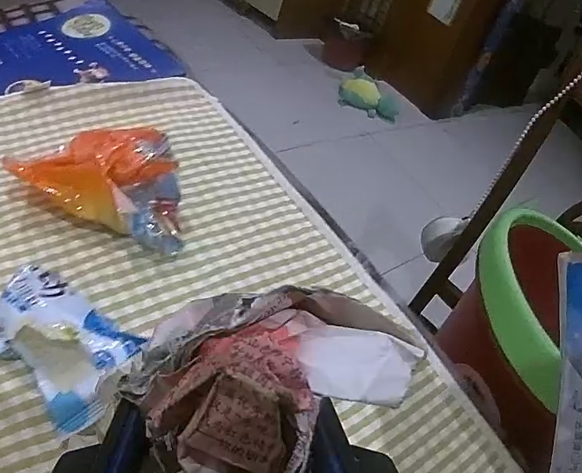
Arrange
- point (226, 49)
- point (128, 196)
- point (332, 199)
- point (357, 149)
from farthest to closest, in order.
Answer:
point (226, 49)
point (357, 149)
point (332, 199)
point (128, 196)

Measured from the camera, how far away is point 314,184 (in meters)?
1.68

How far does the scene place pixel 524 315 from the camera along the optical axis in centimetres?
29.5

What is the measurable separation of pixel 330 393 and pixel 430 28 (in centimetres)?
244.8

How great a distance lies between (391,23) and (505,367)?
2.36m

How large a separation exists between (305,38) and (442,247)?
84.12 inches

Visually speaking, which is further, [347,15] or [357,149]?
[347,15]

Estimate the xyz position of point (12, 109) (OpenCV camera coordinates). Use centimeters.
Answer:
(-23.0, -11.4, 35.2)

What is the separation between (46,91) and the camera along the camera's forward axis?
374mm

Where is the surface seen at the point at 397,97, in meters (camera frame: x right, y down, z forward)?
(0.556, -0.718, 2.392)

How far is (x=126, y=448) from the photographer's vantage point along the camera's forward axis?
3.40 inches

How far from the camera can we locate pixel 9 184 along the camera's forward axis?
0.31 meters

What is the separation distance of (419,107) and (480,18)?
58.1cm

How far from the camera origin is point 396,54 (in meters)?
2.37

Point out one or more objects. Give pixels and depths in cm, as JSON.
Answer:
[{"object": "orange bag", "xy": [100, 180], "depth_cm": 28.2}, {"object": "blue board", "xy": [45, 50], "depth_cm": 43.6}, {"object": "blue-white wrapper", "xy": [61, 346], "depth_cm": 21.3}, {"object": "crumpled newspaper wad", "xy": [234, 425], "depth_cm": 8.4}, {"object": "bin", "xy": [502, 283], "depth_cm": 31.9}]

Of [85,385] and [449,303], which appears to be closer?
[85,385]

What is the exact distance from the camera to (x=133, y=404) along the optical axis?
9.6 cm

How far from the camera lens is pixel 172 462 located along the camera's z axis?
0.09m
